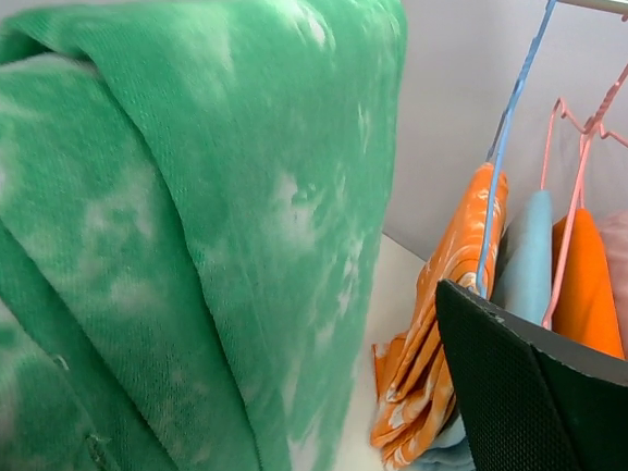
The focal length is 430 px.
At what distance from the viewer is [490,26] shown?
0.54 metres

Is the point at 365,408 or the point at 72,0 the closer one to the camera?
the point at 72,0

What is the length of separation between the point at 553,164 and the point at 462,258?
262mm

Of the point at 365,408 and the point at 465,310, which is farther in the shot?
the point at 365,408

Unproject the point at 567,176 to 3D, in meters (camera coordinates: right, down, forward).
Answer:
(0.311, -0.072, 0.518)

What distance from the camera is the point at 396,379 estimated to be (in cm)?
47.7

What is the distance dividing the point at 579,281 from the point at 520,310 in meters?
0.08

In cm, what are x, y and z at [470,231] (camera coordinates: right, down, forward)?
(14.5, -0.4, 39.5)

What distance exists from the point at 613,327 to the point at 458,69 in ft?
1.33

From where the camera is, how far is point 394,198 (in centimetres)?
78.0

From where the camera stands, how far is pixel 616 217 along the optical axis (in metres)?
0.46

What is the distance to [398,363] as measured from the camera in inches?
19.01

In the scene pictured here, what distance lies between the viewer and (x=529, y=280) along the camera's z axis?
1.189ft

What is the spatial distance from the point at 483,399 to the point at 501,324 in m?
0.02

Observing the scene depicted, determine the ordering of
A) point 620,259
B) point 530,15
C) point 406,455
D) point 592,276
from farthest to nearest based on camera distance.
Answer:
point 530,15, point 406,455, point 620,259, point 592,276

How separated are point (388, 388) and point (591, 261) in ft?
0.85

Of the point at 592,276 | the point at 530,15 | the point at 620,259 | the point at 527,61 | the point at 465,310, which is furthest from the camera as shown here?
the point at 530,15

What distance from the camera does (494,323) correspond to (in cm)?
10.4

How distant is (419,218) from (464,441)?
42.5cm

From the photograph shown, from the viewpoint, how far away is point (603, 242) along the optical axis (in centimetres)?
42.8

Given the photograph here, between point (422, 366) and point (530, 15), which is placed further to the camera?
point (530, 15)

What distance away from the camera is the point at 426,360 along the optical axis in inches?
16.36

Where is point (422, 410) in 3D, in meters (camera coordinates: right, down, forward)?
(0.112, 0.180, 0.438)
